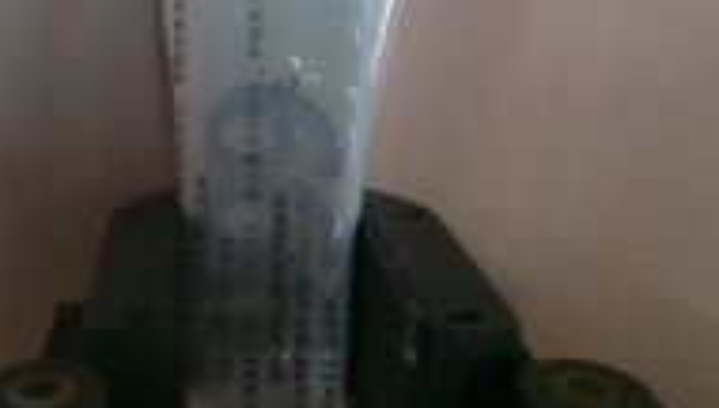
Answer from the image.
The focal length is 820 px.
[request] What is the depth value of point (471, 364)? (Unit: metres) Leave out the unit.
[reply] 0.078
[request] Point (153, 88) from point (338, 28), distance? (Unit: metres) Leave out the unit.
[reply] 0.031
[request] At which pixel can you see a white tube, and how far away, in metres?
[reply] (278, 209), 0.091 m
